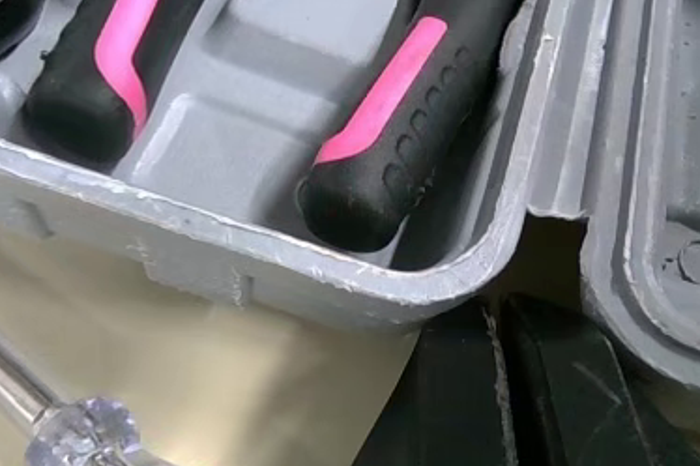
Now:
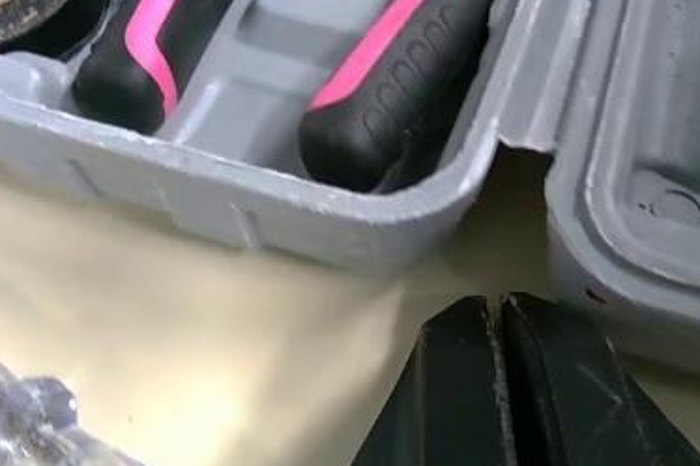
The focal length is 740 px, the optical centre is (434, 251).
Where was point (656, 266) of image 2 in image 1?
out of view
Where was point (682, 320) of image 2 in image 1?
out of view
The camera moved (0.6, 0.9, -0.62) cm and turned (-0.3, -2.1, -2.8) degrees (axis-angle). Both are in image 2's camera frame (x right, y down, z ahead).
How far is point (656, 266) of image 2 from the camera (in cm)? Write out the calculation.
In image 1: out of view, so can't triangulate
Depth ~ 8.2 cm
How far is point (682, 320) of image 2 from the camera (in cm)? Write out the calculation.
In image 1: out of view, so can't triangulate
Depth ~ 8.1 cm
